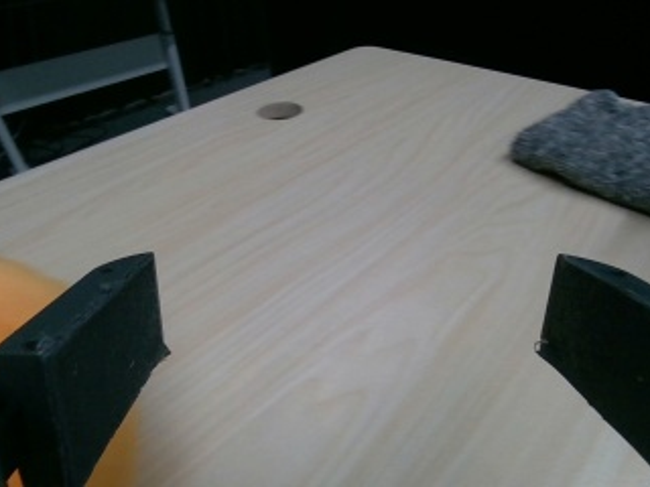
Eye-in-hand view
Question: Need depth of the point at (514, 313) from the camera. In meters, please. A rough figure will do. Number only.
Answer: 0.25

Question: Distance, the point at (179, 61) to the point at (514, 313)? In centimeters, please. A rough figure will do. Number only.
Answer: 235

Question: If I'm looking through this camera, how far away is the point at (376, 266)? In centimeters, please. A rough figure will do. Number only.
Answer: 28

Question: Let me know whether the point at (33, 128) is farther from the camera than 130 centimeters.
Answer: yes

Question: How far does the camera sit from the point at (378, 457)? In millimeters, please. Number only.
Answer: 189

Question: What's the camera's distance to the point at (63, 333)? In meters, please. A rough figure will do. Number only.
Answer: 0.06

